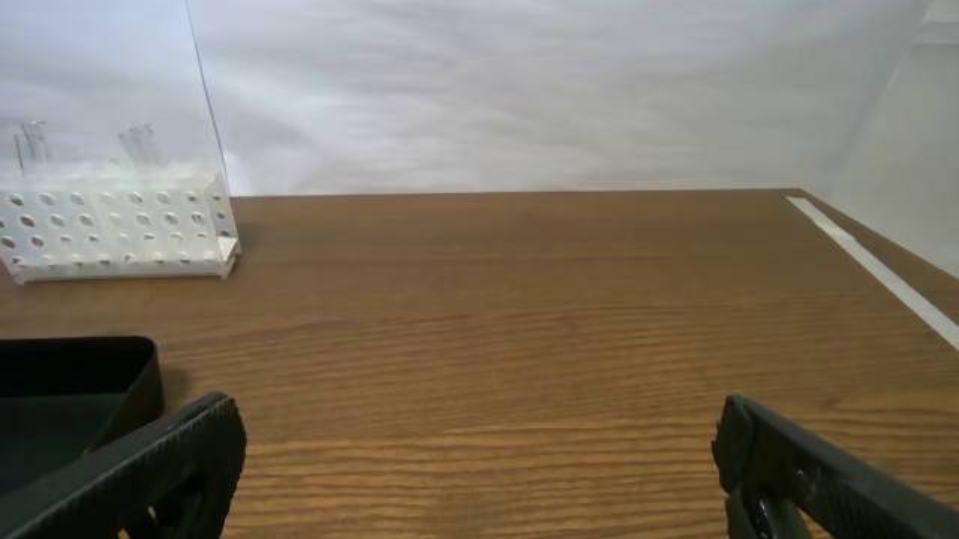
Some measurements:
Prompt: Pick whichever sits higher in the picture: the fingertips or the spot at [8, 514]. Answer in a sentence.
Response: The fingertips are higher in the picture.

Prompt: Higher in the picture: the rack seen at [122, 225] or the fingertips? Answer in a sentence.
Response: The rack seen at [122, 225] is higher in the picture.

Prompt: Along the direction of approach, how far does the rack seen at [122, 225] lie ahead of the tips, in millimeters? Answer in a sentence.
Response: The remaining forward travel before the fingers are even with the rack seen at [122, 225] is 309 mm.

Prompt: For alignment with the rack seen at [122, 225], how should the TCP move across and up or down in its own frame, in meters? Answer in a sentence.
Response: Aligning the claw with the rack seen at [122, 225] in the gripper's frame takes 0.311 m left and 0.087 m down.

